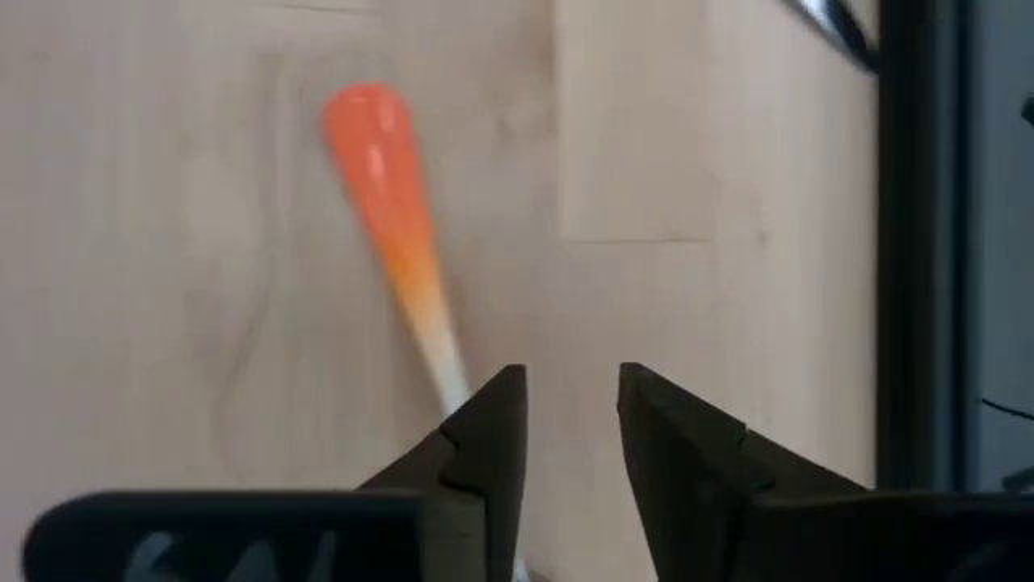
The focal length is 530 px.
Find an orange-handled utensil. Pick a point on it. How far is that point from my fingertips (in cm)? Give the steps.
Where the fingertips would meet: pixel (570, 384), depth: about 10.9 cm
Orange-handled utensil: pixel (393, 219), depth: about 13.5 cm
Ahead = object depth - fingertip depth = 13.5 - 10.9 = 2.6 cm
Right of the fingertips: about -4.3 cm
Down from the fingertips: about -3.8 cm
Total distance = sqrt(ahead^2 + right^2 + down^2) = sqrt(2.6^2 + (-4.3)^2 + (-3.8)^2) = 6.3 cm
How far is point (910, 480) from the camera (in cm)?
17.1
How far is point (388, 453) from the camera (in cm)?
13.7
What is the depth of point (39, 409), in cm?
11.6
